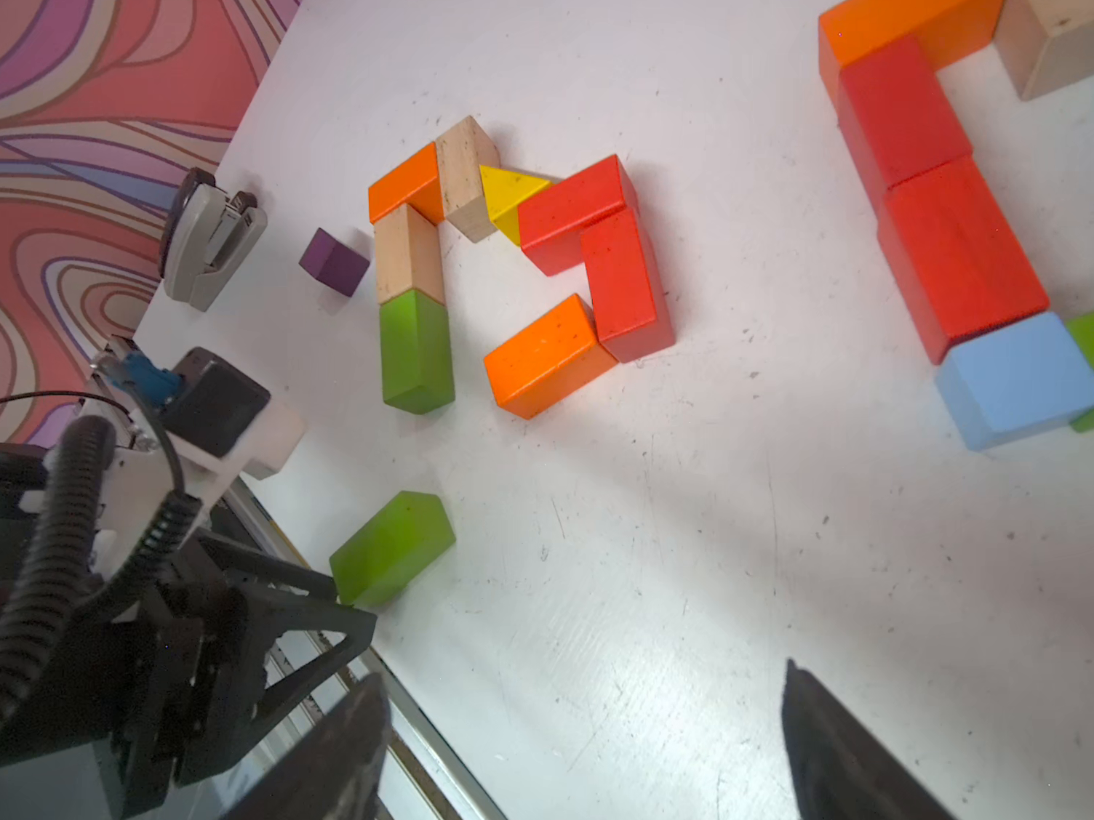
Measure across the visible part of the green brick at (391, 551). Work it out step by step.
True span ~ 3.8 cm
Edge pixels: (366, 523), (413, 576)
Apparent span = sqrt((413 - 366)**2 + (576 - 523)**2) = 71 px
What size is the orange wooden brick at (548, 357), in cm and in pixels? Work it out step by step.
True span ~ 6.0 cm
Edge pixels: (493, 393), (593, 330)
Apparent span = sqrt((593 - 493)**2 + (393 - 330)**2) = 118 px
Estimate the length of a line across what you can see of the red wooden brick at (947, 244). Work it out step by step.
True span ~ 6.0 cm
Edge pixels: (914, 178), (990, 330)
Apparent span = sqrt((990 - 914)**2 + (330 - 178)**2) = 170 px
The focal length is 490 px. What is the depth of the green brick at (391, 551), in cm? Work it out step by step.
Distance from the camera = focal length * true span / apparent span = 490 * 3.8 / 71 = 26.2 cm
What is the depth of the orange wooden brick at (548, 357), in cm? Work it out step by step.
Distance from the camera = focal length * true span / apparent span = 490 * 6.0 / 118 = 24.9 cm
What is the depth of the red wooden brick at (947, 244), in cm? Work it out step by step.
Distance from the camera = focal length * true span / apparent span = 490 * 6.0 / 170 = 17.3 cm
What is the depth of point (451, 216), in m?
0.29
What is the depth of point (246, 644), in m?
0.19
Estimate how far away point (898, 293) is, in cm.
20.4
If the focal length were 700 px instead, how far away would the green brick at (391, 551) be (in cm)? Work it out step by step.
Distance from the camera = focal length * true span / apparent span = 700 * 3.8 / 71 = 37.5 cm
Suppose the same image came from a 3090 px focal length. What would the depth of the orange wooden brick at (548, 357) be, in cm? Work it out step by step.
Distance from the camera = focal length * true span / apparent span = 3090 * 6.0 / 118 = 157.1 cm
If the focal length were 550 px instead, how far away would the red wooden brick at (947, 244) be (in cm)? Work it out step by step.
Distance from the camera = focal length * true span / apparent span = 550 * 6.0 / 170 = 19.4 cm
